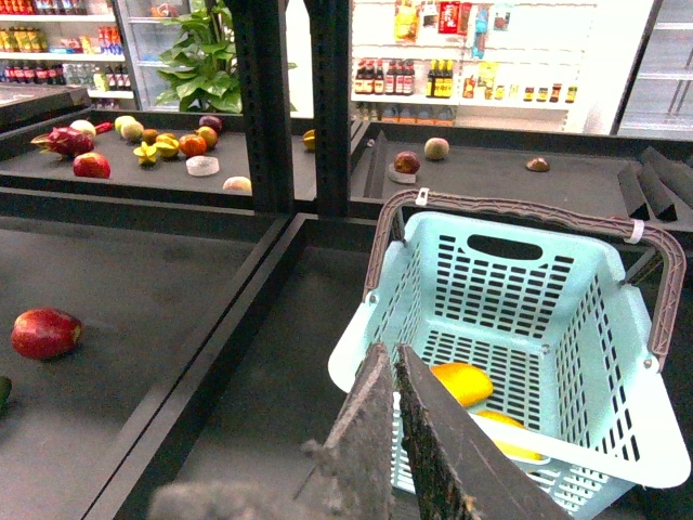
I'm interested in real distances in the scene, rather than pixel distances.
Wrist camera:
> Please compute the straight-line distance between the point at (210, 134) and the point at (80, 339). Tell me briefly.
Just about 1026 mm.
> Depth estimate for the point at (522, 374), please. Tell me briefly.
634 mm from the camera.
> What's the as-the-crow-flies distance from the point at (448, 397) to the point at (432, 308)? Answer in a sentence.
I get 657 mm.
> Which is at a greater distance from the camera, the point at (448, 397) or the point at (210, 134)? Answer in a sentence.
That would be the point at (210, 134).
